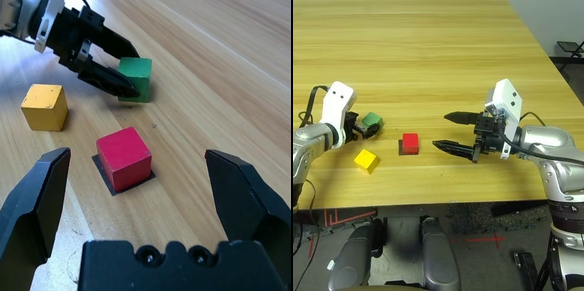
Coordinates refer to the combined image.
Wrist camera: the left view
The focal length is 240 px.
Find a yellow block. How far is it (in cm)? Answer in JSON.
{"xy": [45, 106], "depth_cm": 26.6}
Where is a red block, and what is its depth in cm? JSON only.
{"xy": [122, 155], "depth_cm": 22.0}
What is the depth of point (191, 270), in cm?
5.7
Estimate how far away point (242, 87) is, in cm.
32.0
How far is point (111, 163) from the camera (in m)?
0.216
